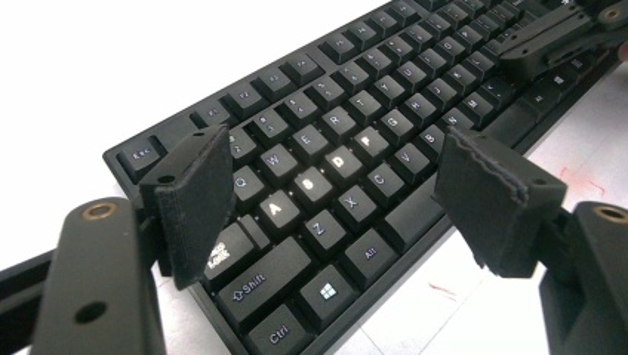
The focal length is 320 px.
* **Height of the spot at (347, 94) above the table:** 18 millimeters
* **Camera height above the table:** 148 millimeters
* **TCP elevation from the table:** 56 millimeters
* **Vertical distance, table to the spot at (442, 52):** 20 millimeters
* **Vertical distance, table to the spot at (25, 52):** 0 millimeters
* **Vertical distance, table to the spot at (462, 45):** 18 millimeters
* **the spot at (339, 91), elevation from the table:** 22 millimeters
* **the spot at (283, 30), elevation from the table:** 0 millimeters
